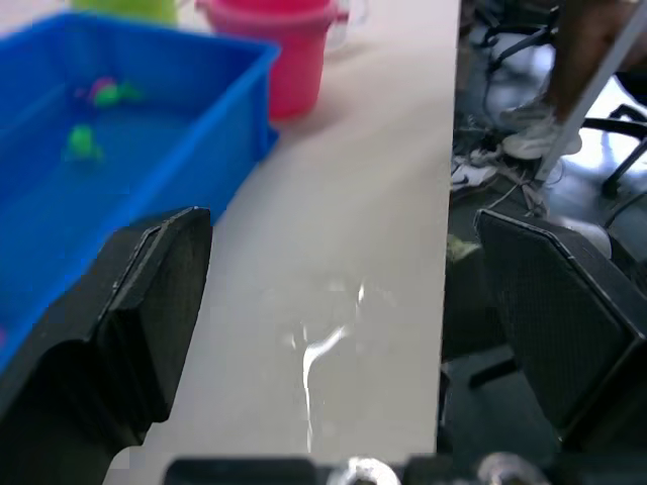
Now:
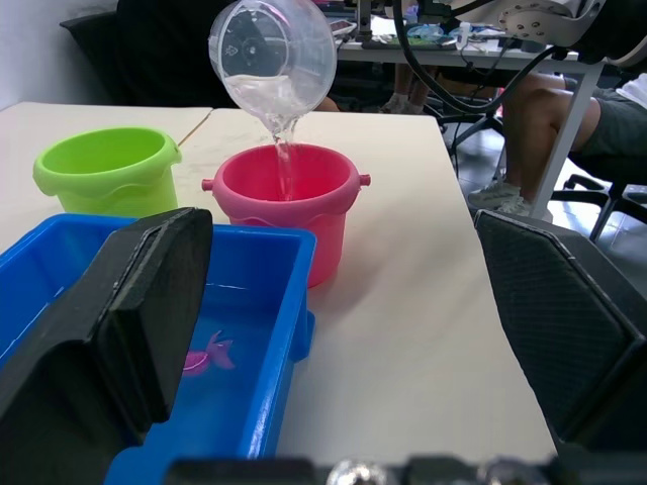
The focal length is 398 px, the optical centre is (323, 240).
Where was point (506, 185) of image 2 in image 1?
[543, 105]
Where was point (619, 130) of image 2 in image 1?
out of view
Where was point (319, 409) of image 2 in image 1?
[266, 194]
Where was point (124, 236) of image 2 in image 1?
on the gripper
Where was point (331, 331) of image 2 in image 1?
[293, 148]
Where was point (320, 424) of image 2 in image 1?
[264, 203]
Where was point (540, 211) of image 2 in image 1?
[569, 135]
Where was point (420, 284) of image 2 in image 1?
[384, 127]
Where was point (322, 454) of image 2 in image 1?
[260, 220]
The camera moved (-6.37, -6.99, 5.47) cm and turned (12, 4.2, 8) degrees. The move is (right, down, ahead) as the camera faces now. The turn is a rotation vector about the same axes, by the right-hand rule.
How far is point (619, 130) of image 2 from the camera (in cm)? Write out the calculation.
Same point in image 1: out of view, so can't triangulate
Estimated depth ≈ 115.4 cm
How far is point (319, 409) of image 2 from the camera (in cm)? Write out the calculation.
Same point in image 1: (266, 194)
Lens distortion: small
With the camera's turn undone = (266, 194) rotated by (-12, -4.2, -8) degrees = (236, 288)
Shift in y = 288 − 409 = -121 px
Pixels from centre = 288 − 240 = 48 px
Depth = (focal length × move down − pixels from centre × move ahead) / shift = (398 × (-6.99) − 48 × 5.47) / (-121) = (-2782.02 − 262.56) / (-121) = -3044.58 / (-121) = 25.2 cm
